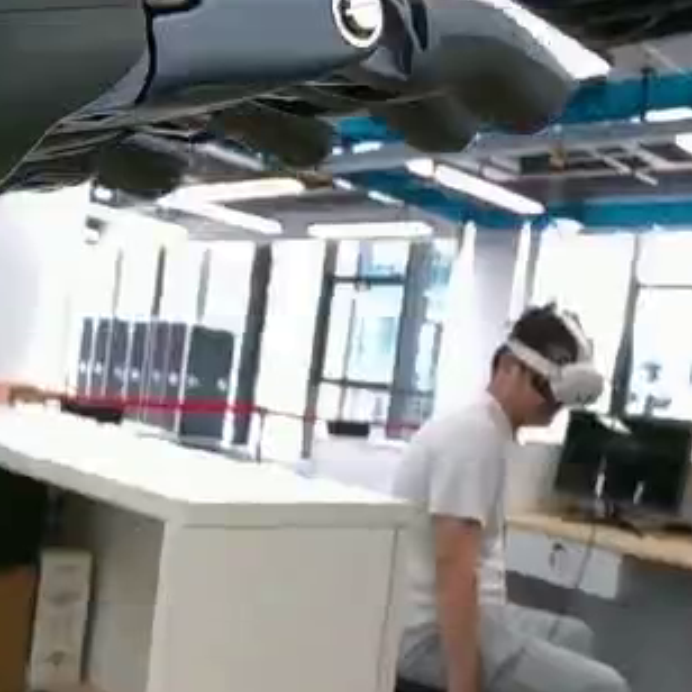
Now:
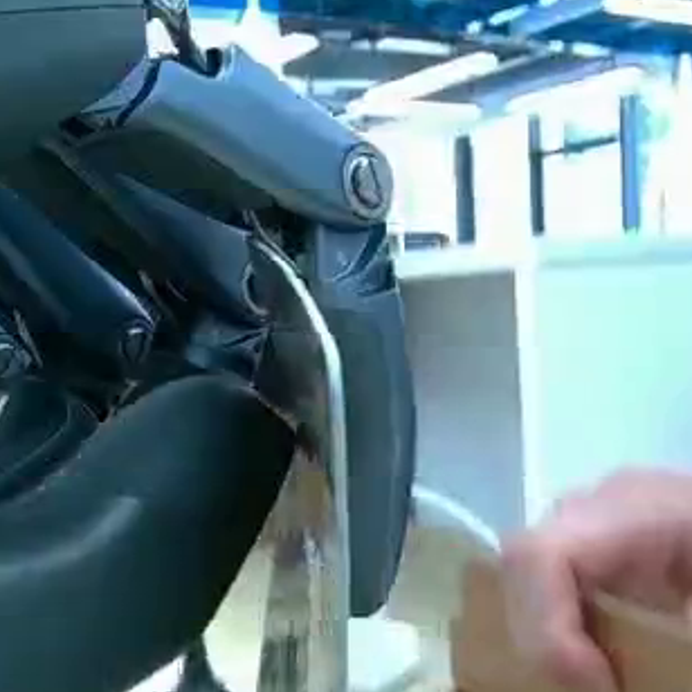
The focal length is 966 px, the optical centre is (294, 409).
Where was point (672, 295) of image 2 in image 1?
[310, 557]
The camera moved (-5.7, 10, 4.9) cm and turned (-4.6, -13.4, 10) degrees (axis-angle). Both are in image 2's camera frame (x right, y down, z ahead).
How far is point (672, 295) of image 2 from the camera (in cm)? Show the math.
Match in image 1: (310, 557)
Lens distortion: small
Corrected for the turn = (310, 557) rotated by (4.6, 13.4, -10) degrees = (559, 457)
Disparity in y = 457 − 295 = 162 px
Pixels from centre = 457 − 409 = 48 px
Depth = (focal length × move down − pixels from centre × move ahead) ÷ disparity = (966 × 10 − 48 × 4.9) ÷ 162 = (9660 − 235.2) ÷ 162 = 9424.8 ÷ 162 = 58.2 cm
